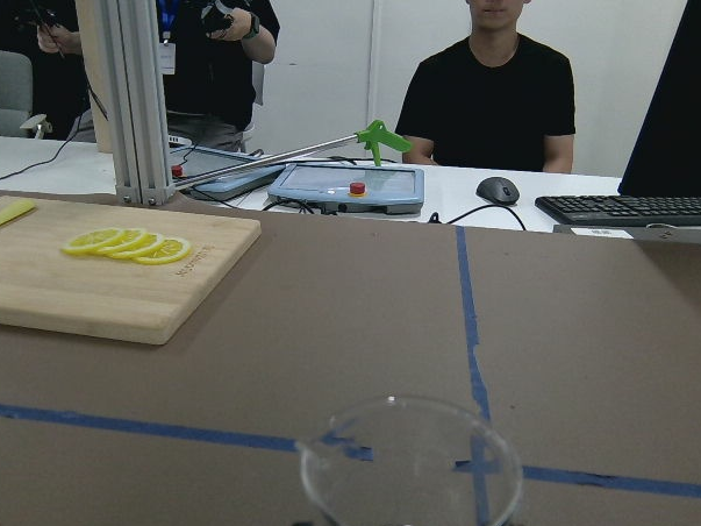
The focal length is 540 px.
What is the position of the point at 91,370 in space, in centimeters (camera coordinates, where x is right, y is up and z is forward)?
(-18.5, -7.7, 38.6)

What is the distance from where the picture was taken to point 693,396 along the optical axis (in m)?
0.382

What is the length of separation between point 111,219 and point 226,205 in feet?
1.295

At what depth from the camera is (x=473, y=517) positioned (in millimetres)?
135

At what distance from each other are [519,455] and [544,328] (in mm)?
160

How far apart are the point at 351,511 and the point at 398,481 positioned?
0.015m

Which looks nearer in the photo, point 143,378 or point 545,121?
point 143,378

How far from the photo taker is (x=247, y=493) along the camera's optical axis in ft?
0.965

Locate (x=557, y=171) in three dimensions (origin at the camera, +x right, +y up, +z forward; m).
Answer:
(0.587, 0.259, 1.518)

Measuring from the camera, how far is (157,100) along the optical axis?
2.083 feet

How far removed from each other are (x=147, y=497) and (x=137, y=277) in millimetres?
237

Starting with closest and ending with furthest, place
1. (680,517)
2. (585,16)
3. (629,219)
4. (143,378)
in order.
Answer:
(680,517) < (143,378) < (629,219) < (585,16)

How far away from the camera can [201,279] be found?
1.584 ft

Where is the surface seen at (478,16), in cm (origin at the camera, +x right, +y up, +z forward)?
(34.4, 66.1, 143.6)

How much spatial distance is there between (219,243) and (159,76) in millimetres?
234

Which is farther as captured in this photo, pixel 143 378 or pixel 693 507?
pixel 143 378

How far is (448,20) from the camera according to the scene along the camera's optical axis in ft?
7.609

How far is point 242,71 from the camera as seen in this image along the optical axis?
5.470 feet

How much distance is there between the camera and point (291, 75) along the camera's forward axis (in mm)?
2482

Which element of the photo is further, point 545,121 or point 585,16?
point 585,16

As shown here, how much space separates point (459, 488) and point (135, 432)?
254 millimetres

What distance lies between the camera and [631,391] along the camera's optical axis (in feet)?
1.264

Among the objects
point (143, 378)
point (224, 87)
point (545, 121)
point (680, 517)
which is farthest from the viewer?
point (224, 87)
